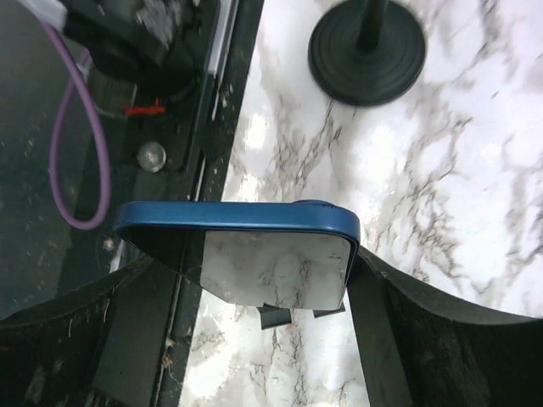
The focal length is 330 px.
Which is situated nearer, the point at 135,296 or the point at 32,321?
the point at 32,321

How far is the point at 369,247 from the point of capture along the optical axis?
30.9 cm

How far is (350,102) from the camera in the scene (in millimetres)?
319

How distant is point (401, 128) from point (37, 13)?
30.1cm

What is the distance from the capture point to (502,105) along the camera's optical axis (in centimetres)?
30.7

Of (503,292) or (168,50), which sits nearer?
(168,50)

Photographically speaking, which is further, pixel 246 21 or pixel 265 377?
pixel 246 21

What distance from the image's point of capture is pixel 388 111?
321 mm

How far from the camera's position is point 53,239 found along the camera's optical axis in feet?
1.149

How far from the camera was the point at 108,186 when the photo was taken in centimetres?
27.0

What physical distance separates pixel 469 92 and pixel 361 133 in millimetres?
107

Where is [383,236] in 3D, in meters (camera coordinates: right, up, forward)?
(0.102, -0.029, 0.308)

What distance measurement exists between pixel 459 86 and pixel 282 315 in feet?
0.877

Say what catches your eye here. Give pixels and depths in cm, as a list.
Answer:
- blue phone [247, 219]: 9.0 cm

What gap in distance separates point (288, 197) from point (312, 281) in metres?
0.187

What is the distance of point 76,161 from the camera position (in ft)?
1.169

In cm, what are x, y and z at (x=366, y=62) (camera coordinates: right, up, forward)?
(8.7, 13.5, 31.2)

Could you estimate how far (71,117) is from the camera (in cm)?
36.3
